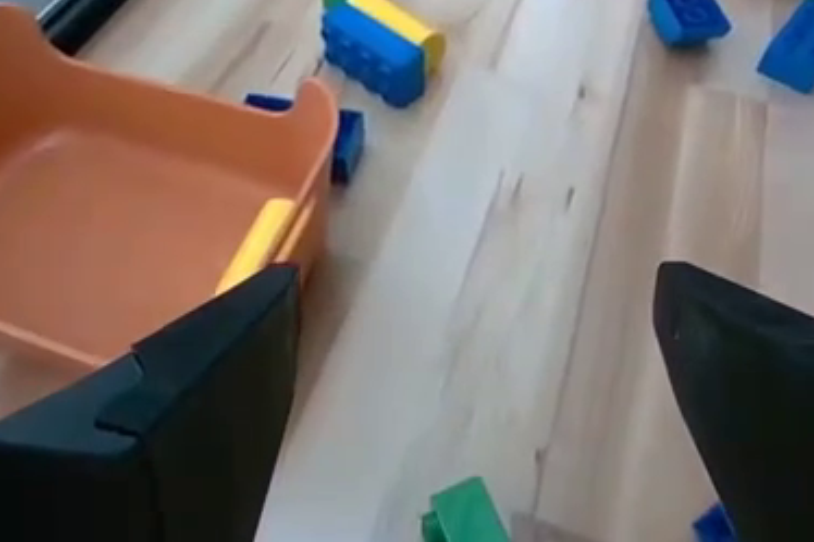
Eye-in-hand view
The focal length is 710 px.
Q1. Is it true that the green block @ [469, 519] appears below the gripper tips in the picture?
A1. Yes

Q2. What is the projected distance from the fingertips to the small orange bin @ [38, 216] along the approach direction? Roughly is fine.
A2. 22 centimeters

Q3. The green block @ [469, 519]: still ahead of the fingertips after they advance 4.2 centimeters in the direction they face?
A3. Yes

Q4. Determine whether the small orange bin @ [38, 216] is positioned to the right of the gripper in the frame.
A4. No

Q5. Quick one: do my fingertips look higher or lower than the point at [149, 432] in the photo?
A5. Higher

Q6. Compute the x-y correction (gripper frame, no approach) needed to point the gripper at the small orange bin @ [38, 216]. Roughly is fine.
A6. Left: 20 centimeters, down: 8 centimeters

